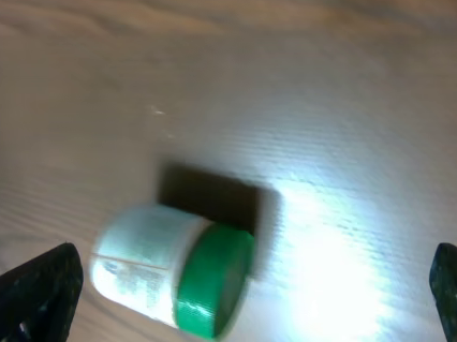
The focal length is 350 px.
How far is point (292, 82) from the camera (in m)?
0.204
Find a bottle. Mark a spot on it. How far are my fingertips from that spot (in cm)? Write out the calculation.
Where the fingertips would meet: at (250, 275), depth ≈ 9.5 cm
Bottle: at (172, 257), depth ≈ 19.8 cm
Ahead = object depth − fingertip depth = 19.8 − 9.5 = 10.3 cm
Right of the fingertips ≈ -4.5 cm
Down from the fingertips ≈ 2.8 cm
Total distance = √(ahead² + right² + down²) = √(10.3² + (-4.5)² + 2.8²) = 11.6 cm
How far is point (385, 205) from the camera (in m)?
0.202
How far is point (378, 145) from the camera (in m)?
0.195
